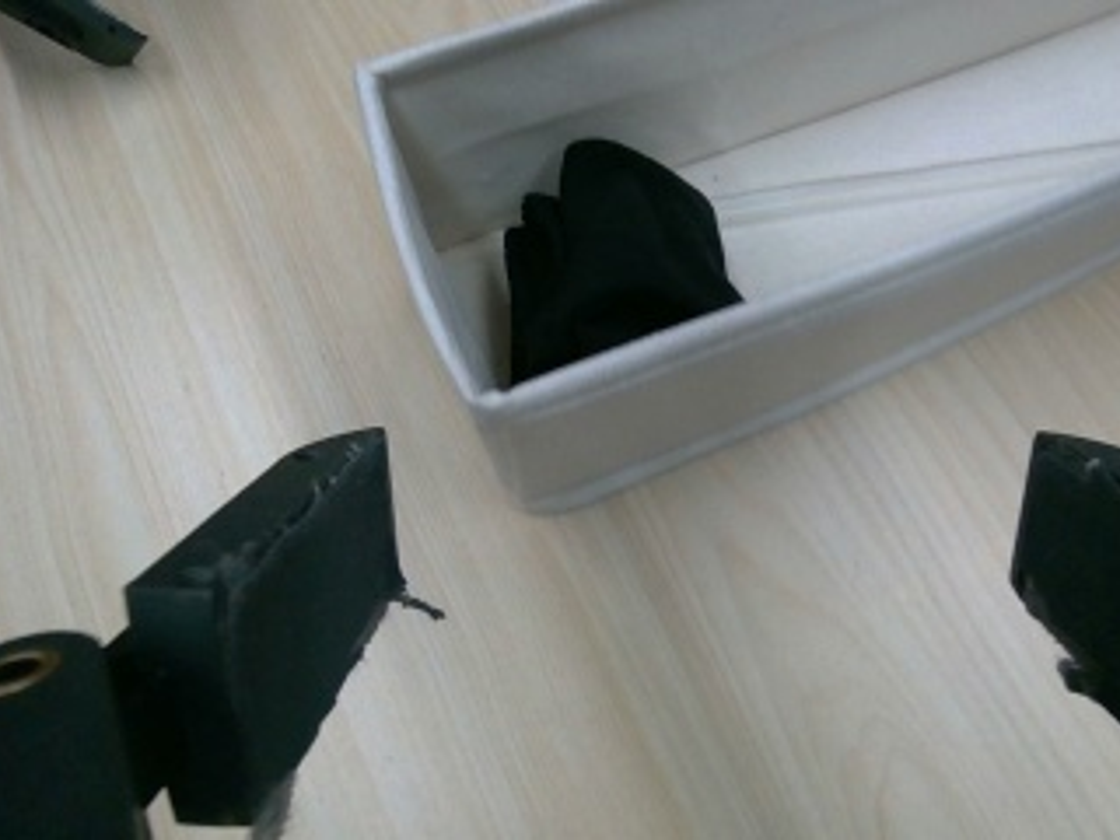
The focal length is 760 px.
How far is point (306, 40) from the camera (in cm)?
31.3
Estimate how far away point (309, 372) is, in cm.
26.9
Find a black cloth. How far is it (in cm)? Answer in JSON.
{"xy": [607, 246], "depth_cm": 23.6}
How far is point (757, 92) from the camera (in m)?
0.274
